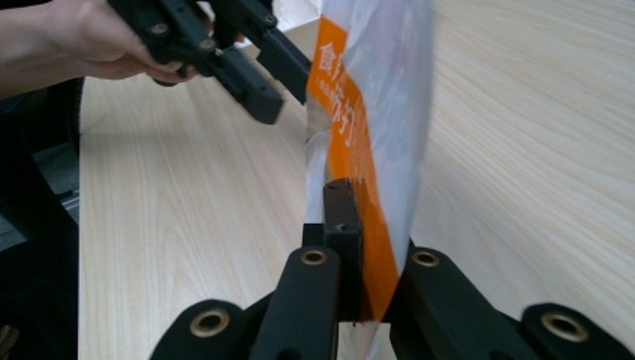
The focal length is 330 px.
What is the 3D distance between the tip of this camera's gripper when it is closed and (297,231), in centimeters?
12.6

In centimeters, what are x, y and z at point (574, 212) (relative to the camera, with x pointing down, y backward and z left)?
(2.0, -20.8, -16.7)

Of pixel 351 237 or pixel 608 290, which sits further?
pixel 608 290

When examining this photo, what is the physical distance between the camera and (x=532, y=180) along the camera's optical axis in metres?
0.228

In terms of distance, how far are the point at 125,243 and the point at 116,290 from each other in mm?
38

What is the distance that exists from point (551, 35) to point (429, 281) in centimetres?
38.3

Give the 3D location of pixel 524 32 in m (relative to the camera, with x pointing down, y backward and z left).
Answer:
(-0.157, -0.341, -0.221)

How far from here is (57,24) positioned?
0.215 metres

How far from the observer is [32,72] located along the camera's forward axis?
0.821 feet

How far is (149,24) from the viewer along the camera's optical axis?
16.8 cm

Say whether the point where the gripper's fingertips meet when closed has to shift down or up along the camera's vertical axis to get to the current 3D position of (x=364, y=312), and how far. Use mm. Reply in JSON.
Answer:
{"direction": "down", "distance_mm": 25}

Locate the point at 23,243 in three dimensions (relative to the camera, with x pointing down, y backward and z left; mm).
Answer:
(72, -373, 339)

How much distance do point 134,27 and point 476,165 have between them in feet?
0.789

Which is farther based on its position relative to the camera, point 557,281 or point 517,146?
point 517,146

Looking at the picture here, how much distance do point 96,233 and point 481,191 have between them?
0.982 ft

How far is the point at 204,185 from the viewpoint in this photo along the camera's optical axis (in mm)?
277

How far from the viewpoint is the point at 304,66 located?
18.6 cm

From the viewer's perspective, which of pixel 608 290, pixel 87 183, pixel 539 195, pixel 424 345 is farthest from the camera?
pixel 87 183

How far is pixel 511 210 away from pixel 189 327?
0.222 meters

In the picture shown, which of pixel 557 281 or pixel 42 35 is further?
pixel 42 35

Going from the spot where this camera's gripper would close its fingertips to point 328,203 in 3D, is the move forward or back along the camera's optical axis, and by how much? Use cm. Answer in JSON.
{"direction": "back", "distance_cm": 1.9}

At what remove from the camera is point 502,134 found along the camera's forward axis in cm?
25.9

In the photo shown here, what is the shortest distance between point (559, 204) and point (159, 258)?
0.919 ft

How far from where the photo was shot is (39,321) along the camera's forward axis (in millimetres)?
293

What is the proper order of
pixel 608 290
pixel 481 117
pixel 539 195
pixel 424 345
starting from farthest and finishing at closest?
pixel 481 117
pixel 539 195
pixel 608 290
pixel 424 345

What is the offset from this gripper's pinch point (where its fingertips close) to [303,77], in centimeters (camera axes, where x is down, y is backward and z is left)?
(-6.8, -7.4, 1.6)

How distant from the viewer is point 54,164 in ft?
4.464
